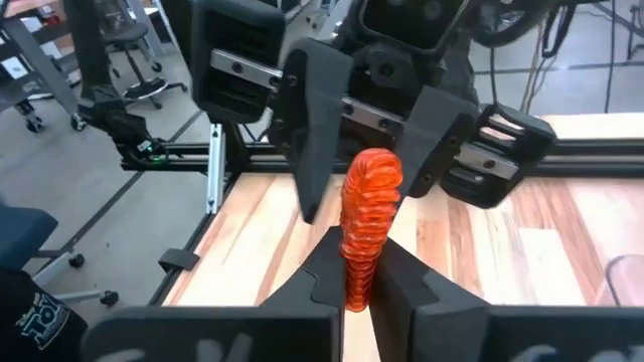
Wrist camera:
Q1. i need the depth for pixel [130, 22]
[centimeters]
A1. ~337.3 cm

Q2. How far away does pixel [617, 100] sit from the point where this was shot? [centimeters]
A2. ~213.6 cm

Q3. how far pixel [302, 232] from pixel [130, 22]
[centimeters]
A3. ~391.3 cm

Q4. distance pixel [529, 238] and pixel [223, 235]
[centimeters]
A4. ~42.9 cm

